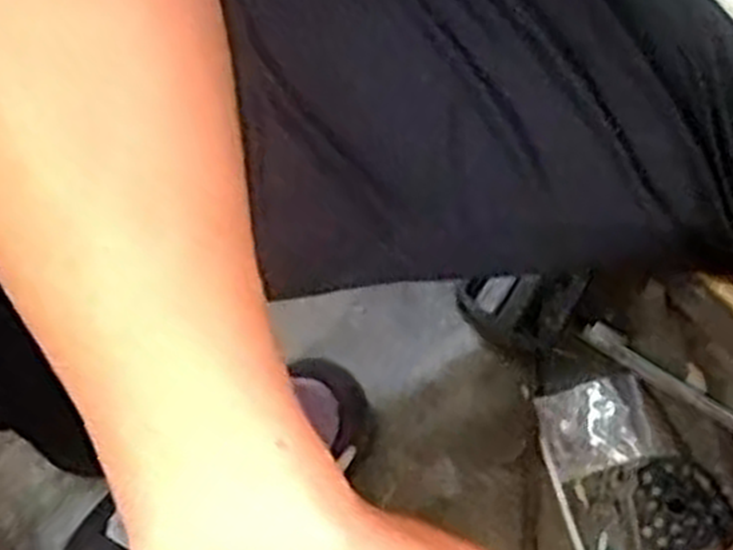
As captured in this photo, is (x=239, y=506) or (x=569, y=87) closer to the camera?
(x=239, y=506)

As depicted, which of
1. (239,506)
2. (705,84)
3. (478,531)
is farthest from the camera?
(478,531)

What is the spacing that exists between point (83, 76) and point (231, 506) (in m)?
0.12

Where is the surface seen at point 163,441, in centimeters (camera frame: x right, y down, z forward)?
(-5.4, 4.6, 29.4)

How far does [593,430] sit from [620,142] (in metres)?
0.41

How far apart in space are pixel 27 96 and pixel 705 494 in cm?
60.4

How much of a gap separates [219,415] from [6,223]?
0.258 ft

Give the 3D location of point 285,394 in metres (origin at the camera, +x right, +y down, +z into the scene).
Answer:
(-0.022, 0.034, 0.301)

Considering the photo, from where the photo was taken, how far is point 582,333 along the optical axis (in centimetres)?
80.9

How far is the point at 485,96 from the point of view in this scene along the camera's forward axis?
415 millimetres

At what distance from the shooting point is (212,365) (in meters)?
0.30

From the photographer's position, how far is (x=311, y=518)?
29.4 centimetres

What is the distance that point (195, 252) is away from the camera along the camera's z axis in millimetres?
305

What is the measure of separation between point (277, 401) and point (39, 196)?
0.08m

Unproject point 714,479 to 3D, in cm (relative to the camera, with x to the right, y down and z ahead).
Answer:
(26.2, 15.5, 74.7)

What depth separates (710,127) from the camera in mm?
420

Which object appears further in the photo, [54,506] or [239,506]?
[54,506]

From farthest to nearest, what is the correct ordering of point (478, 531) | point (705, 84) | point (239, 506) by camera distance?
point (478, 531), point (705, 84), point (239, 506)

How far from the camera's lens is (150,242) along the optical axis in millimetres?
300

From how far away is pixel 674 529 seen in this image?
2.485 feet

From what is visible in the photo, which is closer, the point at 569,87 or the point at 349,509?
the point at 349,509

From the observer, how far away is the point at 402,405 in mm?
842
